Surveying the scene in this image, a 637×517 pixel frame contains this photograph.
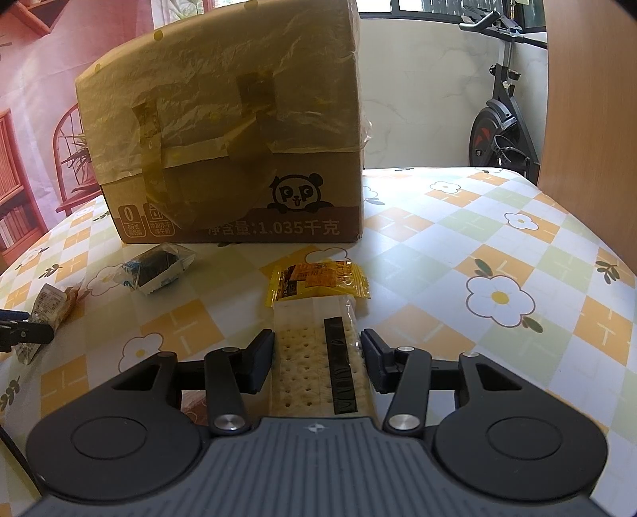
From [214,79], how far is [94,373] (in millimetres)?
234

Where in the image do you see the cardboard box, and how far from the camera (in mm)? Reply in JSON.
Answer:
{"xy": [223, 139], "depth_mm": 213}

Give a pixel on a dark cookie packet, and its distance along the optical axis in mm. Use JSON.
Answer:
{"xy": [157, 265], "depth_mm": 227}

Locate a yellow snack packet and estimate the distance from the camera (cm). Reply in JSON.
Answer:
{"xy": [319, 278], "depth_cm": 20.0}

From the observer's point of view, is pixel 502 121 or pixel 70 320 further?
pixel 502 121

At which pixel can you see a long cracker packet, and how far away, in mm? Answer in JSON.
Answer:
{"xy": [303, 358], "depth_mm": 122}

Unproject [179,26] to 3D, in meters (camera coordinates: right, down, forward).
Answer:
(-0.106, -0.186, 0.157)

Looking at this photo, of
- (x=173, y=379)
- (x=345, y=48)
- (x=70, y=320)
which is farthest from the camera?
(x=70, y=320)

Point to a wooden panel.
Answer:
(589,100)

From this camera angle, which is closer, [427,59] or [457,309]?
[457,309]

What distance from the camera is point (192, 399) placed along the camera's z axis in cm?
13.6

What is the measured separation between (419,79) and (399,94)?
5.36 inches

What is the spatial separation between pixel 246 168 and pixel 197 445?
0.211m

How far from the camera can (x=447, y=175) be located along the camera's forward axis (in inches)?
15.12

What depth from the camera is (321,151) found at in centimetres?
20.9

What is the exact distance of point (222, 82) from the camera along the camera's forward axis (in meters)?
0.186

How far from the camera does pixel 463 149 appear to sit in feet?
4.615

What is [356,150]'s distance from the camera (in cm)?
20.7

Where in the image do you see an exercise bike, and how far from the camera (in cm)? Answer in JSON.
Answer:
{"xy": [502, 119], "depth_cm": 91.8}

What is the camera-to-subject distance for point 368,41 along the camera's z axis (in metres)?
1.172

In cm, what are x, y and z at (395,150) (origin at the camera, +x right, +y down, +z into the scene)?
(43.2, -61.8, 149.0)

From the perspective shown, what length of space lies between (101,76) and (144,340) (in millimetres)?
249

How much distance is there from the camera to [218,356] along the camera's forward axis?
8.8cm
